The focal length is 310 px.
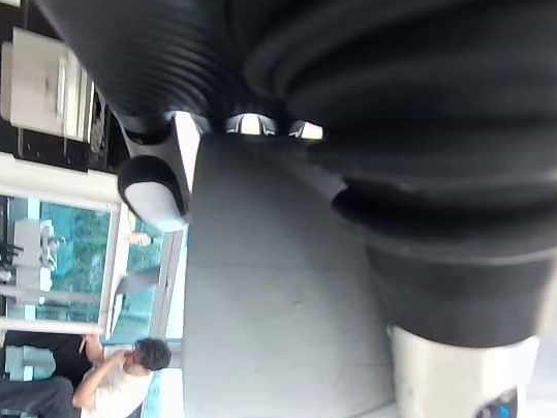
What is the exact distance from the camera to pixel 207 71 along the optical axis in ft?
0.256

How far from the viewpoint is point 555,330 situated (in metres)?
0.121

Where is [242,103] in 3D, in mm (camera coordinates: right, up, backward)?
(-10, 28, -88)

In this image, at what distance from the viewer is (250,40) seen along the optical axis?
0.212ft

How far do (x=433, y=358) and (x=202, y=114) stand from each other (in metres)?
0.086

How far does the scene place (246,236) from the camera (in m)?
0.078

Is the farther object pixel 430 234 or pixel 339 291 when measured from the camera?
pixel 339 291

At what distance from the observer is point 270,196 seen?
80 mm

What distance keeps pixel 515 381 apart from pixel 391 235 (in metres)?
0.040

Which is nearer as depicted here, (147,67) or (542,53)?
(542,53)

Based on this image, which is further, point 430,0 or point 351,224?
point 351,224

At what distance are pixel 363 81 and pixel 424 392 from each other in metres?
0.066

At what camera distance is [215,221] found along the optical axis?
7.9cm

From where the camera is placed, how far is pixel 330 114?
0.064m

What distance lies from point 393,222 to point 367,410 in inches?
2.05

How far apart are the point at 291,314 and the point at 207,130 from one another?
0.201 feet

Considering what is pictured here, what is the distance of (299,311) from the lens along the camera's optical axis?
7.6 centimetres

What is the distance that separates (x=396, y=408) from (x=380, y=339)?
0.017 meters

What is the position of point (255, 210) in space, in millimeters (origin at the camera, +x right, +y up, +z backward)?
(-6, -1, -80)

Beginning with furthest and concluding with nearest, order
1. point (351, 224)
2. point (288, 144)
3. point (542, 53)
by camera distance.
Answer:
1. point (288, 144)
2. point (351, 224)
3. point (542, 53)

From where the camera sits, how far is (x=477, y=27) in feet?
0.148

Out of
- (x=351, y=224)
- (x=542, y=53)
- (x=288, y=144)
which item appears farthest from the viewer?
(x=288, y=144)

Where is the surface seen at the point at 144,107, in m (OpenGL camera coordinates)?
(-0.039, 0.029, -0.094)
